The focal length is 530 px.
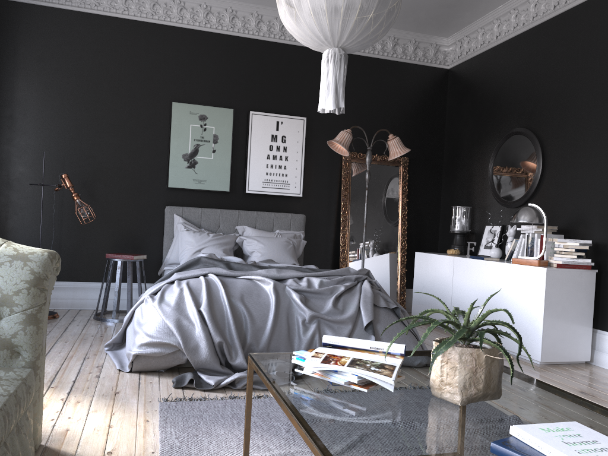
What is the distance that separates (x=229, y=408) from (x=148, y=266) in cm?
371

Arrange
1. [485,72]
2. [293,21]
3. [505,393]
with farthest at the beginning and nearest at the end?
[485,72], [293,21], [505,393]

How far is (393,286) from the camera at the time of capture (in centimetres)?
728

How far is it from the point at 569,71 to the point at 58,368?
546cm

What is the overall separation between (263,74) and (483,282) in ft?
12.4

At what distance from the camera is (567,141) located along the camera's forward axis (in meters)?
5.36

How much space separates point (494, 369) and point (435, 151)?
6.22 m

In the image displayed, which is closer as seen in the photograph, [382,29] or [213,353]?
[382,29]

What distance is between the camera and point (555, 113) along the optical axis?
5549 millimetres

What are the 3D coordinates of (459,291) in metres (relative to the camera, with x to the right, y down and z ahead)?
(1.76, 0.60, 5.94)

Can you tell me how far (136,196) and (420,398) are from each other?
5369 mm

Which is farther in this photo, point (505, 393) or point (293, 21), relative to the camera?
point (293, 21)

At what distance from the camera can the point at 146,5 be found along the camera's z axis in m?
6.35

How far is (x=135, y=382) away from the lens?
3620mm

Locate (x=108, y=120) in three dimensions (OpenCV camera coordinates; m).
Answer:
(-2.35, -1.42, 6.33)

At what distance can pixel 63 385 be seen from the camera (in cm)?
347

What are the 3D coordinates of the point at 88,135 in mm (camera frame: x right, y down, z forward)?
(-2572, -1233, 6273)

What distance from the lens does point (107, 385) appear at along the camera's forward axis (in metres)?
3.53

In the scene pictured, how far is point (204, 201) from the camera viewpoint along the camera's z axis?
669 centimetres

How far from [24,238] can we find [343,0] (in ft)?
16.0

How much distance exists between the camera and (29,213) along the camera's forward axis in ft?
20.1

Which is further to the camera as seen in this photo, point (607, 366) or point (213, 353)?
point (607, 366)

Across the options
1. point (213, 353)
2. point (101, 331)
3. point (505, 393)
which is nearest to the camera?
point (505, 393)
